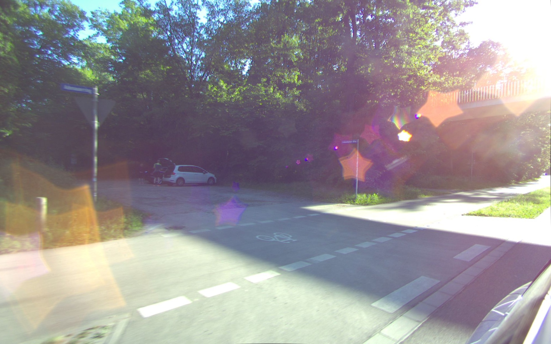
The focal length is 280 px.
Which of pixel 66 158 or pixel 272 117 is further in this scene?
pixel 66 158

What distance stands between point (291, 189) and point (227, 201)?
5.89 m

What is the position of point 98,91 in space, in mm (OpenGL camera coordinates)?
(-4091, 1751, -6708)

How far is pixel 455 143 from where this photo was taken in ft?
104

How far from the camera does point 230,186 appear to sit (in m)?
20.4

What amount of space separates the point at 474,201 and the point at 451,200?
3.35 feet

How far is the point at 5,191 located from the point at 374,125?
55.8 ft

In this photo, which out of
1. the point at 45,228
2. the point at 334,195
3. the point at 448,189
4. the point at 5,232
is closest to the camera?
the point at 5,232

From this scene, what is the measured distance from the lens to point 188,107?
26.4 m

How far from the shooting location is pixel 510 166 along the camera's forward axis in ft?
115

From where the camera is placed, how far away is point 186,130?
26.1 metres

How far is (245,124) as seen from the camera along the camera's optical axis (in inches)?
912

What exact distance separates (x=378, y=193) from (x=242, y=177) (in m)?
11.3

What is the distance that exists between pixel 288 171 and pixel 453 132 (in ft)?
75.4

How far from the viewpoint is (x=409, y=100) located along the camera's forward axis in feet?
56.7

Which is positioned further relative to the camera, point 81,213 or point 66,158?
point 66,158

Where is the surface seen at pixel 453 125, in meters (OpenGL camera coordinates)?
(20.71, 4.72, -32.54)

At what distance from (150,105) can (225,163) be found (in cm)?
1213

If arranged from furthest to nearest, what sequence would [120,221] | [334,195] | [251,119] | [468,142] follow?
[468,142] → [251,119] → [334,195] → [120,221]

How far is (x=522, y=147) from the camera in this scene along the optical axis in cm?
3782

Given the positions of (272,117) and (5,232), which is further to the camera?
(272,117)

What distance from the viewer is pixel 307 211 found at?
10197mm

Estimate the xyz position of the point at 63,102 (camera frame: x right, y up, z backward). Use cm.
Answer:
(-2580, 795, -3534)
